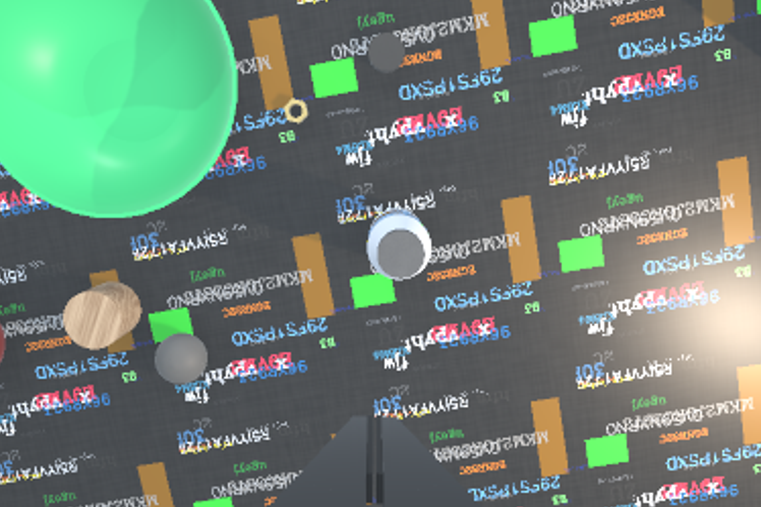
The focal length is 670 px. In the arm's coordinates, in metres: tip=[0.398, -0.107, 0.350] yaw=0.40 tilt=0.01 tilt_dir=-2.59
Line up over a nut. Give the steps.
Nut: pixel (291, 104)
Going straight down, the gripper lands at: (377, 258)
Error right in the picture: about -0.064 m
Error up in the picture: about 0.105 m
Picture right, in the arm's axes = (cos(yaw), sin(yaw)) = (cos(0.40), sin(0.40)) = (0.921, 0.389)
Picture up, in the arm's axes = (-sin(yaw), cos(yaw)) = (-0.389, 0.921)
Move = error right * picture right + error up * picture up = -0.064 * (0.921, 0.389) + 0.105 * (-0.389, 0.921) = (-0.100, 0.072) m
New position = tip + move = (0.398, -0.107) + (-0.100, 0.072) = (0.298, -0.035) m
Distance to move = sqrt((-0.100)^2 + 0.072^2) = 0.123 m
Lined up before the move (within 0.02 m)? 0.123 >= 0.02, so no
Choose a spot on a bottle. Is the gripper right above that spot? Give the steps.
Bottle: pixel (397, 245)
Going straight down, the gripper lands at: (377, 258)
Error right in the picture: about 0.012 m
Error up in the picture: about 0.011 m
Picture right, in the arm's axes = (cos(yaw), sin(yaw)) = (cos(0.40), sin(0.40)) = (0.921, 0.389)
Picture up, in the arm's axes = (-sin(yaw), cos(yaw)) = (-0.389, 0.921)
Move = error right * picture right + error up * picture up = 0.012 * (0.921, 0.389) + 0.011 * (-0.389, 0.921) = (0.007, 0.015) m
New position = tip + move = (0.398, -0.107) + (0.007, 0.015) = (0.405, -0.092) m
Distance to move = sqrt(0.007^2 + 0.015^2) = 0.017 m
Lined up (within 0.02 m)? 0.017 < 0.02, so yes
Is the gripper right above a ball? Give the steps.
Ball: pixel (182, 359)
Going straight down, the gripper lands at: (377, 258)
Error right in the picture: about -0.147 m
Error up in the picture: about -0.084 m
Picture right, in the arm's axes = (cos(yaw), sin(yaw)) = (cos(0.40), sin(0.40)) = (0.921, 0.389)
Picture up, in the arm's axes = (-sin(yaw), cos(yaw)) = (-0.389, 0.921)
Move = error right * picture right + error up * picture up = -0.147 * (0.921, 0.389) + (-0.084) * (-0.389, 0.921) = (-0.103, -0.135) m
New position = tip + move = (0.398, -0.107) + (-0.103, -0.135) = (0.295, -0.242) m
Distance to move = sqrt((-0.103)^2 + (-0.135)^2) = 0.170 m
Lined up (within 0.02 m)? 0.170 >= 0.02, so no
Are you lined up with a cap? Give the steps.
Cap: pixel (385, 51)
Going straight down, the gripper lands at: (377, 258)
Error right in the picture: about 0.006 m
Error up in the picture: about 0.142 m
Picture right, in the arm's axes = (cos(yaw), sin(yaw)) = (cos(0.40), sin(0.40)) = (0.921, 0.389)
Picture up, in the arm's axes = (-sin(yaw), cos(yaw)) = (-0.389, 0.921)
Move = error right * picture right + error up * picture up = 0.006 * (0.921, 0.389) + 0.142 * (-0.389, 0.921) = (-0.050, 0.133) m
New position = tip + move = (0.398, -0.107) + (-0.050, 0.133) = (0.348, 0.026) m
Distance to move = sqrt((-0.050)^2 + 0.133^2) = 0.142 m
Lined up (within 0.02 m)? 0.142 >= 0.02, so no
